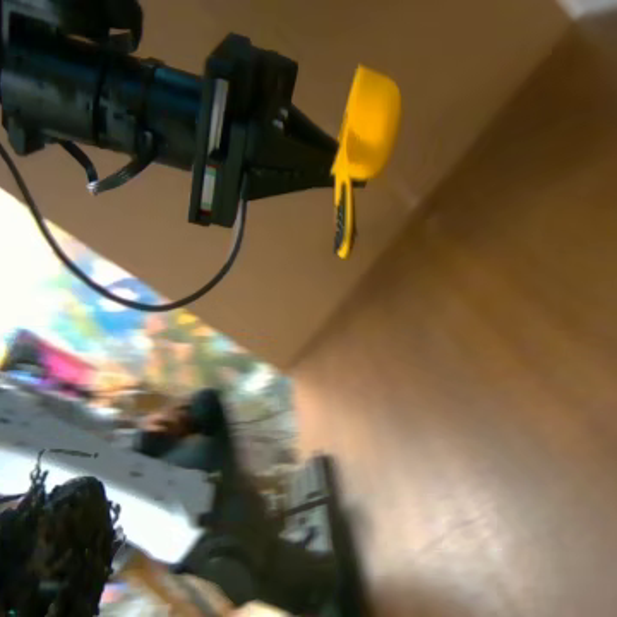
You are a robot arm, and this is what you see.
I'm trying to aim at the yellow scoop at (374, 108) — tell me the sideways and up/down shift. 7 mm to the left and 42 mm up.
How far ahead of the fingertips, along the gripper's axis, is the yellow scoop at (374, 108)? 267 mm.
